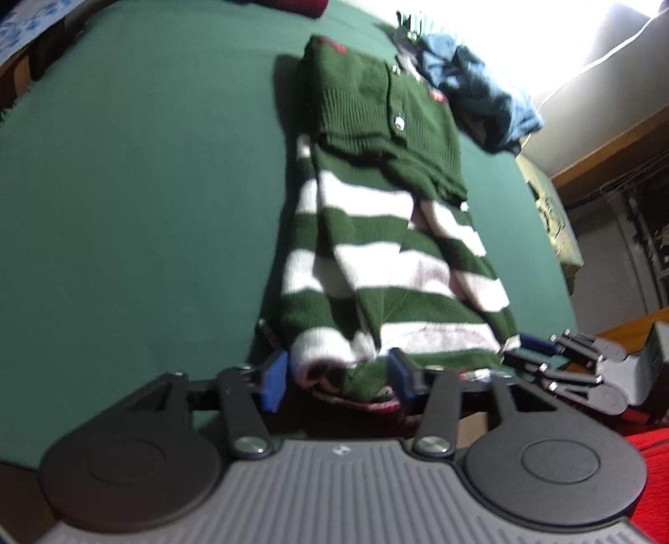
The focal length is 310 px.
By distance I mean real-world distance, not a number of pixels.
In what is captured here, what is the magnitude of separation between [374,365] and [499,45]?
0.945 metres

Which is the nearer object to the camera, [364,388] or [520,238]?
[364,388]

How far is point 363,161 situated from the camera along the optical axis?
0.861 ft

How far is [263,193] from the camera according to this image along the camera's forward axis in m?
0.215

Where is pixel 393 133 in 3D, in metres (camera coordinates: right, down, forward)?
(0.047, -0.138, 0.272)

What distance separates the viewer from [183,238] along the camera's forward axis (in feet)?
0.567

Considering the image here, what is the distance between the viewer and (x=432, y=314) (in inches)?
9.78

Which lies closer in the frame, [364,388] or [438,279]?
[364,388]

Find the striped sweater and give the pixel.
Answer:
[389, 268]

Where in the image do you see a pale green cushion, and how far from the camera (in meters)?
(556, 226), 0.992 meters

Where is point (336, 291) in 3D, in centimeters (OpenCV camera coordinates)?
(-0.5, 0.7, 18.5)

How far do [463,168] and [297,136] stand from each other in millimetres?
263

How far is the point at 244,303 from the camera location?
0.180 metres

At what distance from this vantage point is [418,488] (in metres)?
0.047

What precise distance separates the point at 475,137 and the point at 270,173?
1.423 feet

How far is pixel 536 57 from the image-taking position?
641 mm

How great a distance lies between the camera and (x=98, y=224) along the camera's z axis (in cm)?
14.4

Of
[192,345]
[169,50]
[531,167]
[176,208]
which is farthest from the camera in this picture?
[531,167]

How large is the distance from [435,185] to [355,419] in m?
0.236
